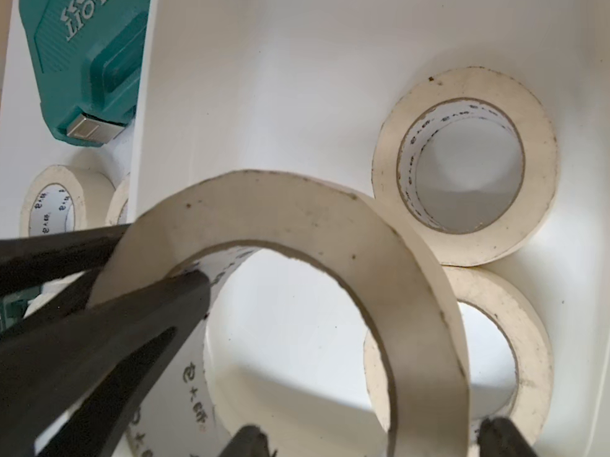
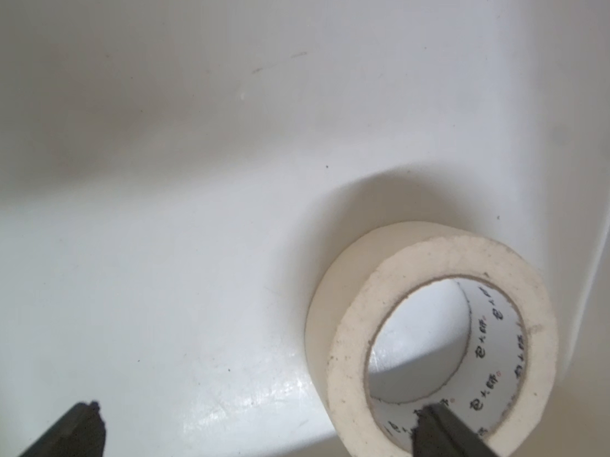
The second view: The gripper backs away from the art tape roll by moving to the left.
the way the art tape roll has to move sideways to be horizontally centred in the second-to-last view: left.
